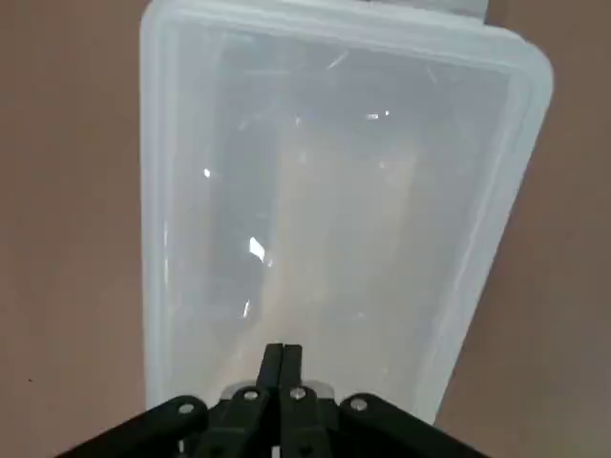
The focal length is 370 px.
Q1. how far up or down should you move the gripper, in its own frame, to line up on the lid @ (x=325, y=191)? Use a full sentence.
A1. The gripper's vertical error to the lid @ (x=325, y=191), expressed in its own frame, is 2.7 in up.

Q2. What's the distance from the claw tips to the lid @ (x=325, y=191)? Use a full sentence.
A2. From the end effector fingertips to the lid @ (x=325, y=191) it is 5.2 in.

